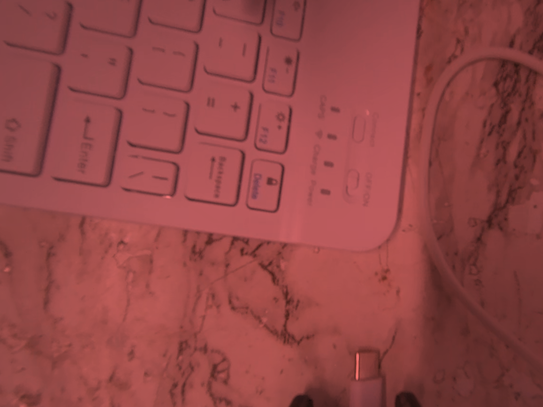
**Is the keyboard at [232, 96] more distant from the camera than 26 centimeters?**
no

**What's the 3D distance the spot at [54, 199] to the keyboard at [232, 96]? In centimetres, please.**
5.6 centimeters

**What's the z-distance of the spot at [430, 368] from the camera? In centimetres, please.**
9.4 centimeters

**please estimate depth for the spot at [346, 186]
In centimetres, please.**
10.2 centimeters

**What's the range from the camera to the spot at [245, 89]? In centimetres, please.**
10.5 centimeters

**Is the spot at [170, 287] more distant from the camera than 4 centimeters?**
yes

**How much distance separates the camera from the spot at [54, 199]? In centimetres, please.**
10.6 centimeters

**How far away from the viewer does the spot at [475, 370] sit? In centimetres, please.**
9.2 centimeters

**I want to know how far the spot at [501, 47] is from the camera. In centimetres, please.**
10.5 centimeters

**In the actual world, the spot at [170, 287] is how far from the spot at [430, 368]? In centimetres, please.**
8.6 centimeters

